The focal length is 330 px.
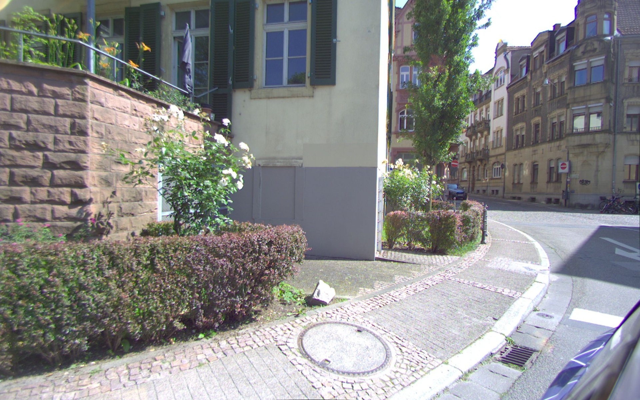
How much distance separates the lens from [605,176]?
24.1 metres

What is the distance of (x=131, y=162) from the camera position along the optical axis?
3.43 metres

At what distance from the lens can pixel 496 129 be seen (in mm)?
38726

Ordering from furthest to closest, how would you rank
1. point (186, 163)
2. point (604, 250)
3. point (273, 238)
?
point (604, 250) > point (273, 238) > point (186, 163)

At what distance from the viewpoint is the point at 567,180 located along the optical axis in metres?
26.5

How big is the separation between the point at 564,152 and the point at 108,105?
32.4 metres

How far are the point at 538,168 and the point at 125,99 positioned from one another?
35.5 metres

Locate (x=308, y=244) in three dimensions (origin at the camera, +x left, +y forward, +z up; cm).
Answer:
(14, 651, -92)

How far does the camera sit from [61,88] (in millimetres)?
3532

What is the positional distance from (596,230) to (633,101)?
59.4ft

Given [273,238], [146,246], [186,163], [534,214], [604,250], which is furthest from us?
[534,214]

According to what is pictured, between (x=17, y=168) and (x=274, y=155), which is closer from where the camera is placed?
(x=17, y=168)

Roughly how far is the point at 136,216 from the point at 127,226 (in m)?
0.20

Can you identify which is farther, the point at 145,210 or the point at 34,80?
the point at 145,210

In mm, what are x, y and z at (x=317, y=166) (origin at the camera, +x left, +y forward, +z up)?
(-32, 6468, 555)

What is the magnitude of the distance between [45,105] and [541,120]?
36.0 meters

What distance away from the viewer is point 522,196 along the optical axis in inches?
1299

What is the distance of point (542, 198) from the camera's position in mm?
29627

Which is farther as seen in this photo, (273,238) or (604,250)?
(604,250)

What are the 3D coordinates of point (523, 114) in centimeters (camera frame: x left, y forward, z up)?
(-2074, 3309, 784)

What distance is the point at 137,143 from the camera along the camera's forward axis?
171 inches

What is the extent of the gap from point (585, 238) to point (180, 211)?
12465mm

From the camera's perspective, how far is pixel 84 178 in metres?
3.63
